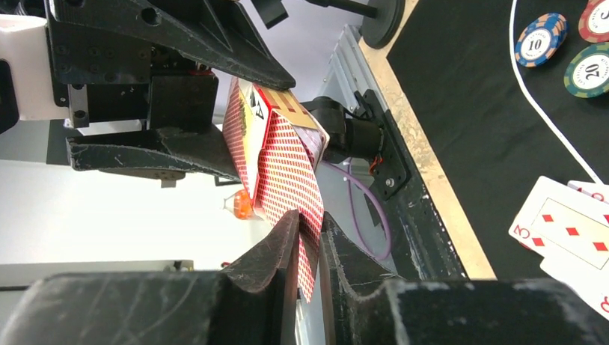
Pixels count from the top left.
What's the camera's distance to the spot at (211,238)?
about 98.2 inches
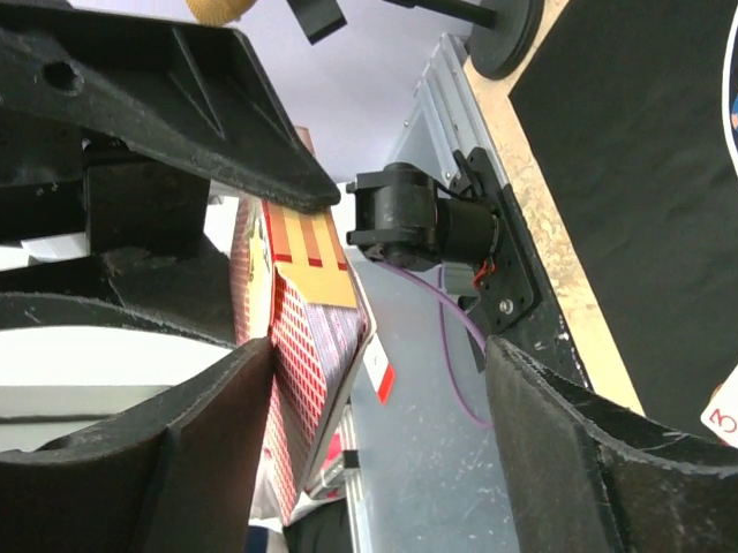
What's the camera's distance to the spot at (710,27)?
about 12.2 inches
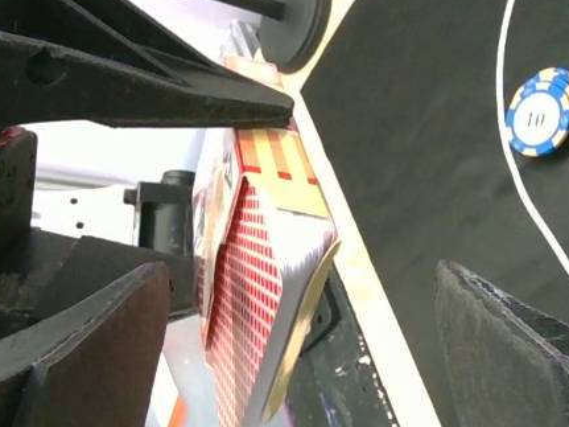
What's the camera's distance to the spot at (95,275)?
about 7.6 inches
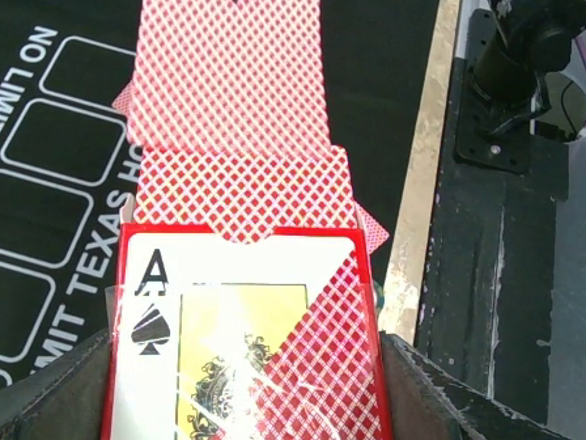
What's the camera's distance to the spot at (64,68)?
about 20.9 inches
